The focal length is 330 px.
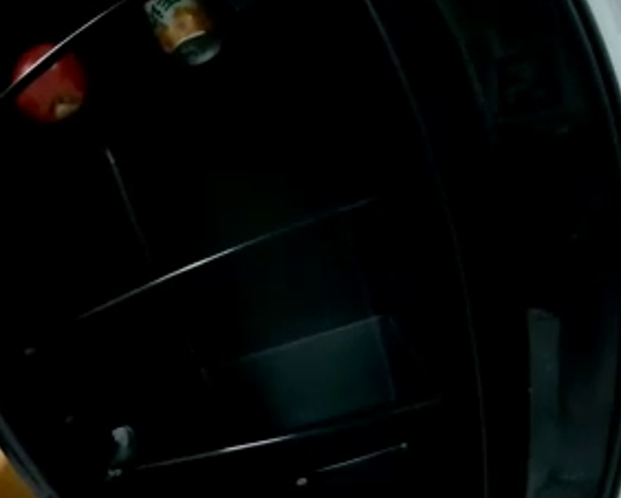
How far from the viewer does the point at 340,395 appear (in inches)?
18.28

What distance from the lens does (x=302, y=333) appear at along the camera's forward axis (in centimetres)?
44.9

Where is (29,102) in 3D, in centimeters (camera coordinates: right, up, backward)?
(-24.8, 15.5, -25.1)

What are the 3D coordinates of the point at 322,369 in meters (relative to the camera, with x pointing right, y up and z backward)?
(0.020, -0.170, -0.458)

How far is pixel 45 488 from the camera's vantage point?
0.528ft

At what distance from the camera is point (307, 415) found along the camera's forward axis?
0.470 meters

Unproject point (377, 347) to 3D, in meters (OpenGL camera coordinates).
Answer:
(0.096, -0.132, -0.449)

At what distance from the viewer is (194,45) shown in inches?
11.83

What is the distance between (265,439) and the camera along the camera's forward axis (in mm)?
211

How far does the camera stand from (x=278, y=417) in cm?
47.2

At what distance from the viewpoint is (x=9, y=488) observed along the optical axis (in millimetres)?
288

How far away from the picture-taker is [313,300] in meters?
0.440
